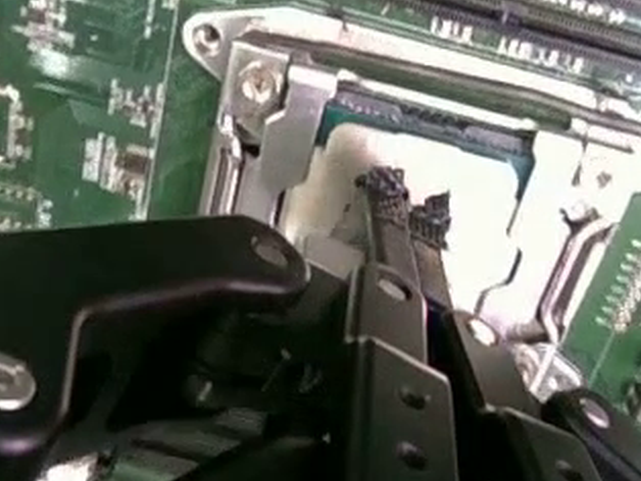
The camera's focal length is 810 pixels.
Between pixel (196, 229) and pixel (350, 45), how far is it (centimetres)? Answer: 6.2 cm
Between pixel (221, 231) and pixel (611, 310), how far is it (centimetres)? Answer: 10.2 cm
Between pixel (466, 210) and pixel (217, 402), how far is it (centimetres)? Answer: 7.6 cm
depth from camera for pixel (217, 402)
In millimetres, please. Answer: Pixel (217, 402) sits about 107 mm away.
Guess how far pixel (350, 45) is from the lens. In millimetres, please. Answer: Its depth is about 157 mm.
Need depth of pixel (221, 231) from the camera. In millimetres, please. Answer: 113 mm from the camera.
